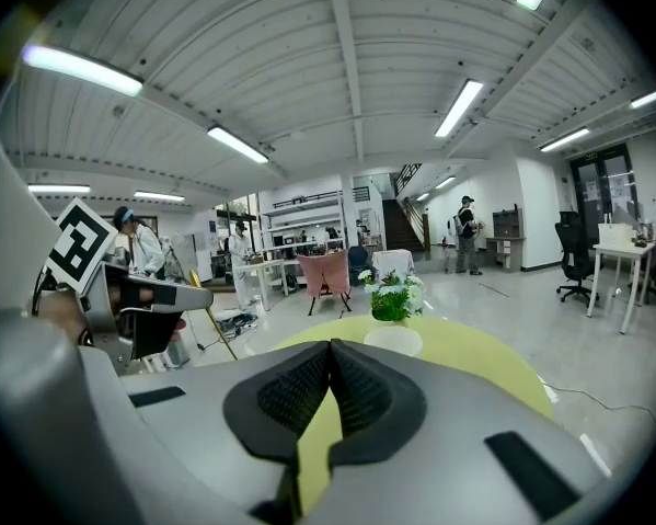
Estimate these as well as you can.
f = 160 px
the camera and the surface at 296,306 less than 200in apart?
Yes.

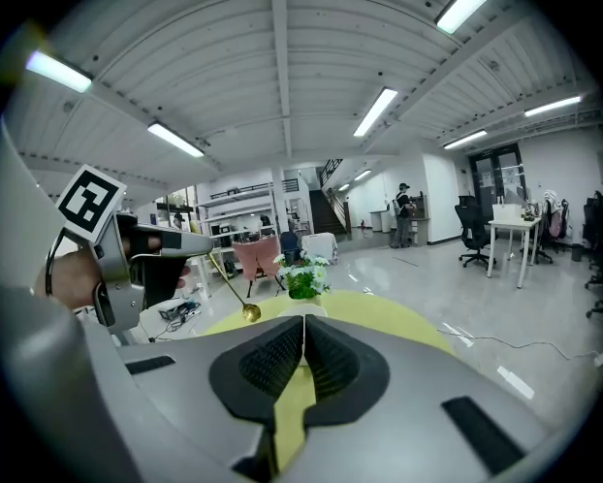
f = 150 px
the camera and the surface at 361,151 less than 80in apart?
No.

